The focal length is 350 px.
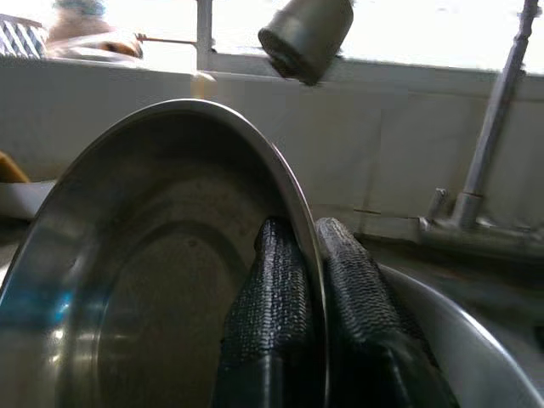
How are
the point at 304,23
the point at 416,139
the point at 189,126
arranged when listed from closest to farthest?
the point at 189,126, the point at 304,23, the point at 416,139

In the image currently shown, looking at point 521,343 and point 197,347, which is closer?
point 197,347

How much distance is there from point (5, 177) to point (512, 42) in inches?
21.42

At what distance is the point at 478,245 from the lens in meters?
0.335

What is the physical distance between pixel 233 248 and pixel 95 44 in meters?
0.724

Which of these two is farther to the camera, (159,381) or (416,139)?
(416,139)

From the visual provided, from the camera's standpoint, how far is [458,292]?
0.363m

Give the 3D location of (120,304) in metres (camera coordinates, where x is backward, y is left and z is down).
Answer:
(-0.176, 0.078, 0.054)

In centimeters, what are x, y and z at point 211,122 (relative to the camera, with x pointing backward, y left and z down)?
(-12.4, 2.2, -2.8)

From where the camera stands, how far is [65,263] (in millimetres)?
184

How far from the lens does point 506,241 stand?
332mm

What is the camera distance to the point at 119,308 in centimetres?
17.6

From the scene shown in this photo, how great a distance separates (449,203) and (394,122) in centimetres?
12.6

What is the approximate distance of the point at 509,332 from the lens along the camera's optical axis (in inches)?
12.23

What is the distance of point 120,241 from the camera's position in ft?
0.609

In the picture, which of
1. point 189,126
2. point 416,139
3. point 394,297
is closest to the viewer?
point 394,297

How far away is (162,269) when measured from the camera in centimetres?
16.6

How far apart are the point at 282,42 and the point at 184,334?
0.157 meters

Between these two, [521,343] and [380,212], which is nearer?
[521,343]

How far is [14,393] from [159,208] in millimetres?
106

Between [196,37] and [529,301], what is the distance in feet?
1.786

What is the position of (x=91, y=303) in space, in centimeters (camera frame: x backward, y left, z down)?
(-18.3, 9.7, 5.6)

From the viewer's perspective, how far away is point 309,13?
0.599 feet
